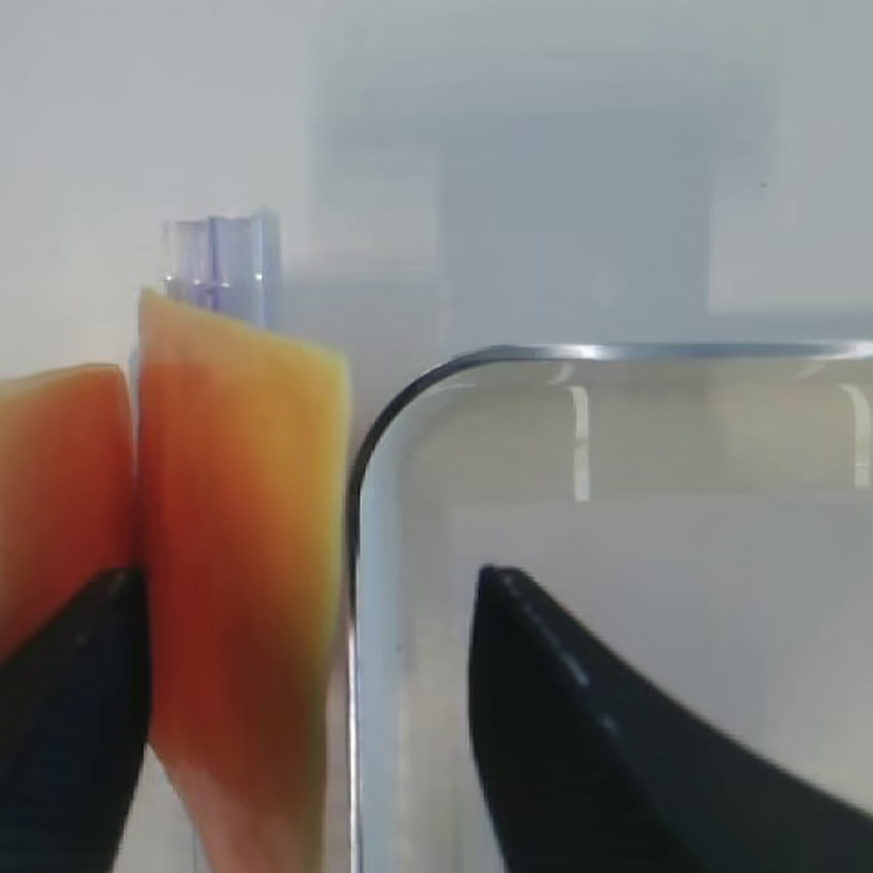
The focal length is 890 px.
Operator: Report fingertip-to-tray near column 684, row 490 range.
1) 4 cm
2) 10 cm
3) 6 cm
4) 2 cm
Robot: 2) 10 cm
